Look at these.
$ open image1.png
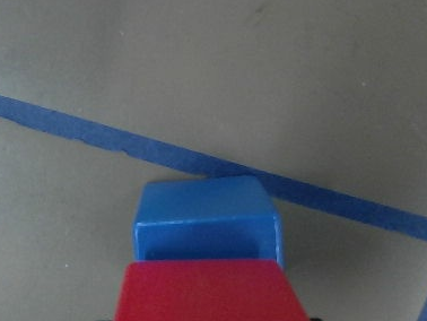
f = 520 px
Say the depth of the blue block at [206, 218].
I'd estimate 0.174 m.
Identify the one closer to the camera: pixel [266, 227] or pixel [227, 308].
Should be pixel [227, 308].
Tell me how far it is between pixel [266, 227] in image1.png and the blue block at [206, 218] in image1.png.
0.020 m
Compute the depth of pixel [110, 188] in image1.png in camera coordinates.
Around 0.220 m.
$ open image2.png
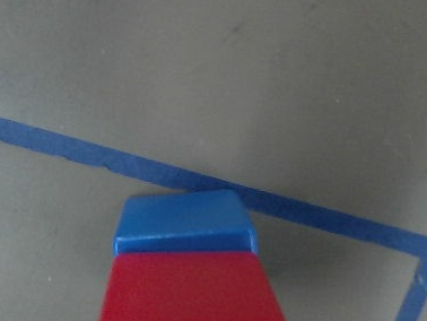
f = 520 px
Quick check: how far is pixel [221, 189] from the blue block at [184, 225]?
Best guess: 0.043 m.
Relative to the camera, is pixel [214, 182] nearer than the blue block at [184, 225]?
Nope
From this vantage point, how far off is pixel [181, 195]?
It's roughly 0.220 m from the lens.
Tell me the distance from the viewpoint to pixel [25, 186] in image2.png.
Looks like 0.220 m.
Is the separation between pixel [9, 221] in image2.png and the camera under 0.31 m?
Yep
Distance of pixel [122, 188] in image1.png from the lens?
Estimated at 0.220 m.
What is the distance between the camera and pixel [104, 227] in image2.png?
0.227 m from the camera.
